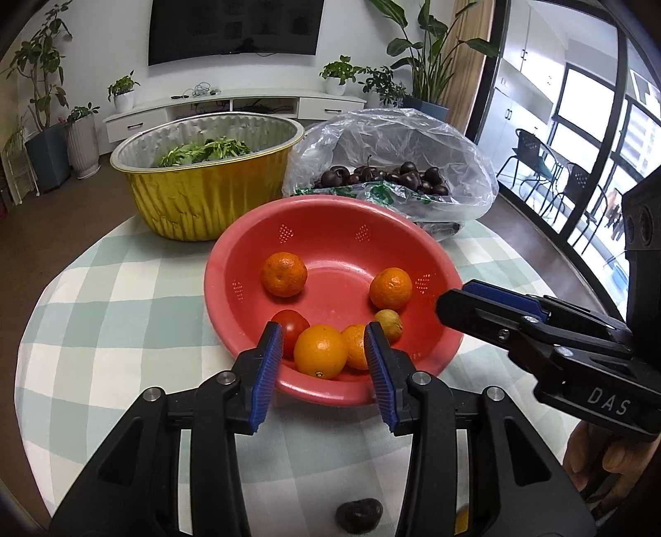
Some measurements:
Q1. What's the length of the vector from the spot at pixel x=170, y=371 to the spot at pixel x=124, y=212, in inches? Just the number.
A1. 53.7

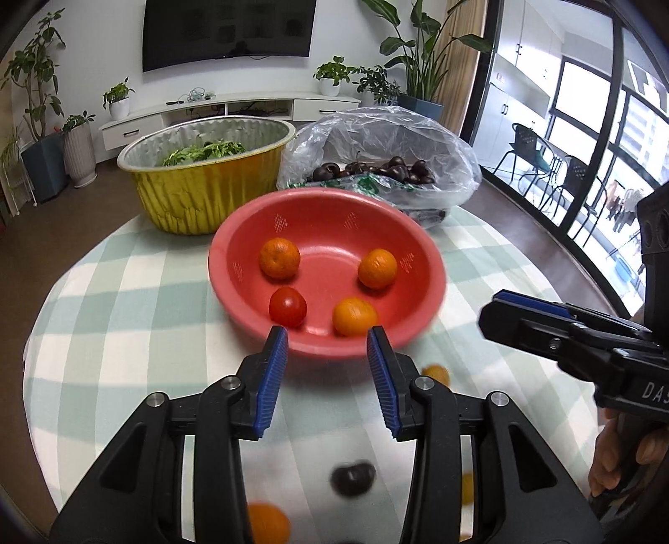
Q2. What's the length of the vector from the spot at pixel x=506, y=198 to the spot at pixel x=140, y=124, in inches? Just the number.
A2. 123.0

